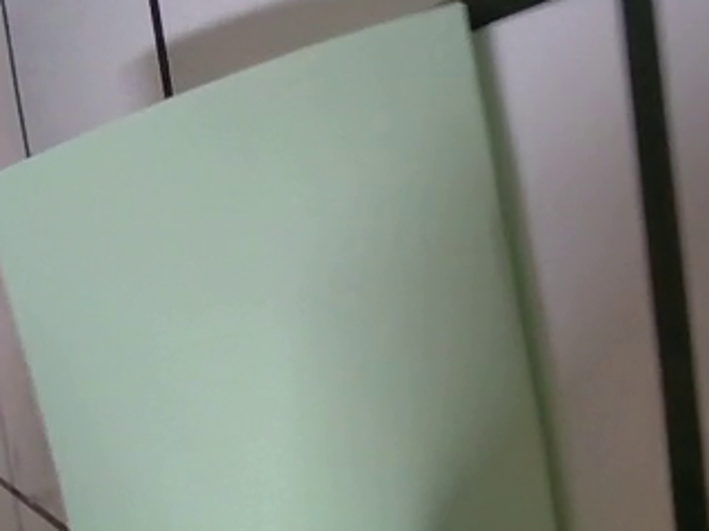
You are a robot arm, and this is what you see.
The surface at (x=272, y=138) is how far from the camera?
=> 10.1 centimeters
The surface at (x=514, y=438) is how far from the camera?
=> 8.6 centimeters
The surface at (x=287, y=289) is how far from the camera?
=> 10.3 centimeters
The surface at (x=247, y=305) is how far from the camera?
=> 10.8 centimeters
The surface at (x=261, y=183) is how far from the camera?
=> 10.3 centimeters
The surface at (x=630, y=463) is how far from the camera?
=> 8.0 centimeters
